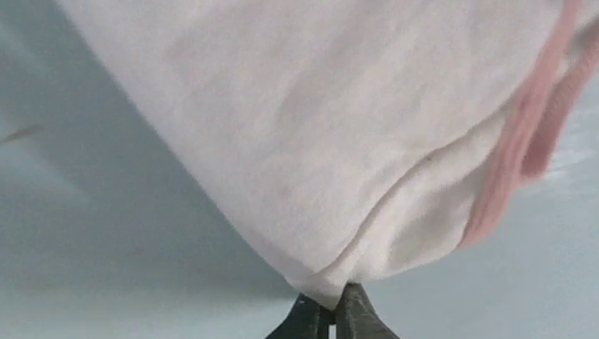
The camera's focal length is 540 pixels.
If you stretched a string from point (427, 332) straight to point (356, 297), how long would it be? Approx. 0.073 meters
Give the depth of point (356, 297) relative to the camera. Approx. 0.120 meters
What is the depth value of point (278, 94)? Approx. 0.111 meters
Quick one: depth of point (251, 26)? Approx. 0.103 meters
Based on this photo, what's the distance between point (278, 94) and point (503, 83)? Approx. 0.053 meters
